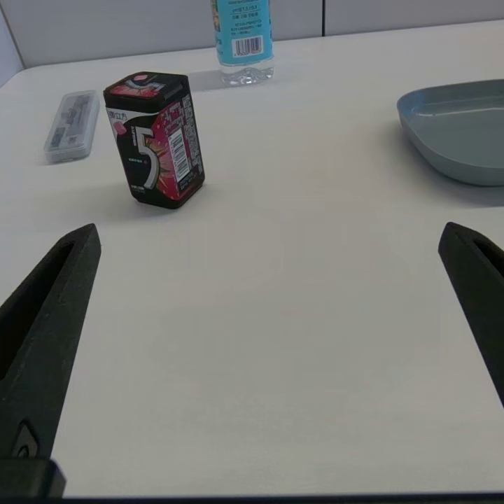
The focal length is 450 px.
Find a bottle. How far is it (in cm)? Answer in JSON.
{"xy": [243, 25], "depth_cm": 43.5}
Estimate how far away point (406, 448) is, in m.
0.176
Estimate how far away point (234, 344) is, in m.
0.223
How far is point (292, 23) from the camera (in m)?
0.578
